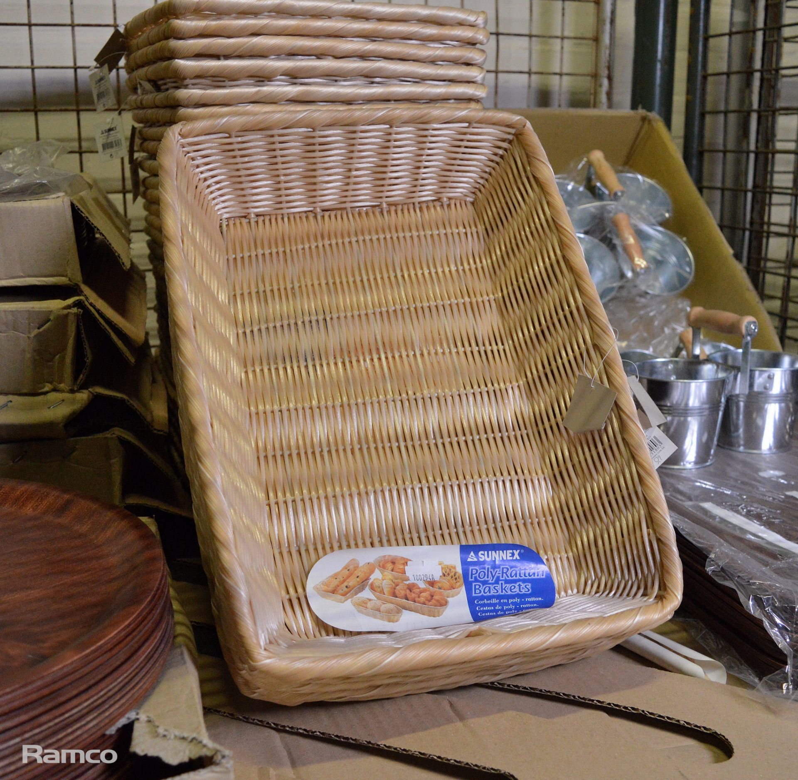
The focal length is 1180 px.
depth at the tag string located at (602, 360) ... 885 mm
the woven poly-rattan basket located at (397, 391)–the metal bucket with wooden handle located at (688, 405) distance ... 276 mm
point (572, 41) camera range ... 1623 mm
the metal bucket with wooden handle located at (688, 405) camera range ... 1043 mm
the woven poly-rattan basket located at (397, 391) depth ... 939 mm
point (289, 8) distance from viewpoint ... 930 mm
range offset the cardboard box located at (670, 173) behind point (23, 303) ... 490 mm
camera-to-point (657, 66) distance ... 1499 mm
